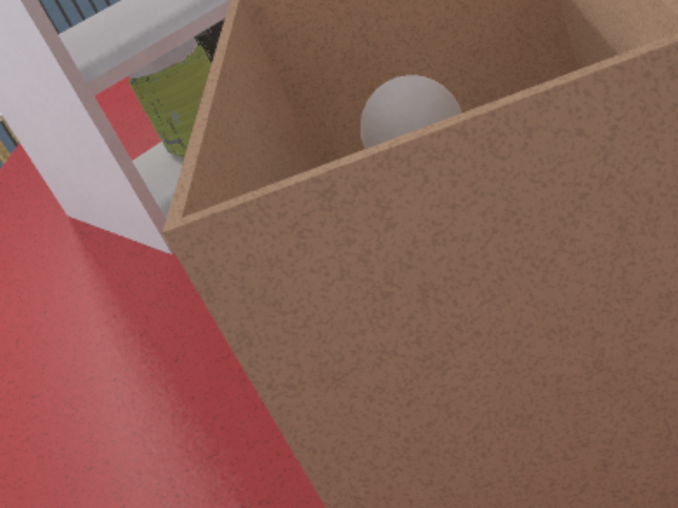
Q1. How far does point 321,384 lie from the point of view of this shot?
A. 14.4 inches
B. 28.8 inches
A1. A

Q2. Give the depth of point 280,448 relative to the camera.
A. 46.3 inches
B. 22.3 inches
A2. B

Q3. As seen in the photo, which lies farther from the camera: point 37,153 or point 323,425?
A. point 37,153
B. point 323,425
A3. A

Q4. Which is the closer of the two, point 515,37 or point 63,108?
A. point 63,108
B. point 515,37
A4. B

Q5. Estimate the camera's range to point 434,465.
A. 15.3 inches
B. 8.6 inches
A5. A

